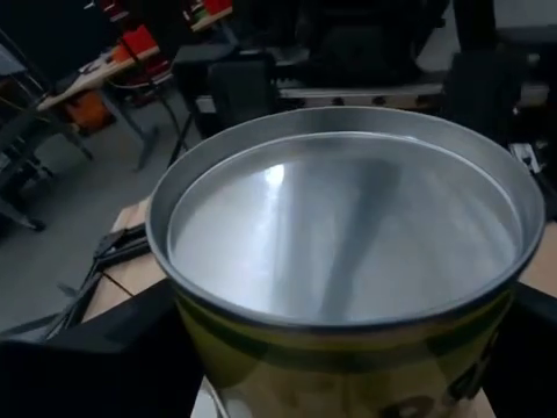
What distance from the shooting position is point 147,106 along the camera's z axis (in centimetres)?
468.4

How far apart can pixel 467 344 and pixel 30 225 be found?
4.053 metres

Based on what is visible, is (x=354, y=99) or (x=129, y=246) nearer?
(x=354, y=99)

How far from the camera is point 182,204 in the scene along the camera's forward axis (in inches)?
3.59

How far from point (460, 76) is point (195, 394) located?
152 mm

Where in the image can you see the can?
(342, 221)

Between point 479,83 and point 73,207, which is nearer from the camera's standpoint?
point 479,83

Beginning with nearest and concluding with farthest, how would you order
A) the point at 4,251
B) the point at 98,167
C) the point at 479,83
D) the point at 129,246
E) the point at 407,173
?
the point at 407,173 → the point at 479,83 → the point at 129,246 → the point at 4,251 → the point at 98,167

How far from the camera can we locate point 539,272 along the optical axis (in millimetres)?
363

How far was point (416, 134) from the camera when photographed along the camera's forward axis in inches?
3.80

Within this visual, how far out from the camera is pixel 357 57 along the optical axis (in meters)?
0.182

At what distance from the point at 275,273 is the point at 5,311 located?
3323 mm

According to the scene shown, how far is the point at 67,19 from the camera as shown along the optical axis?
4057 millimetres

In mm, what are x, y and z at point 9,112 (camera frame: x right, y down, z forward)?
(-2518, -911, 3725)

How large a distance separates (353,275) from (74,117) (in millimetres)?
5346

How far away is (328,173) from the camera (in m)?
0.092

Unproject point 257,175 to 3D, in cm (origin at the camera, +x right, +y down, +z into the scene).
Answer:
(-0.5, -0.8, 9.6)

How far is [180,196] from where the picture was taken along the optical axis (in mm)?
93
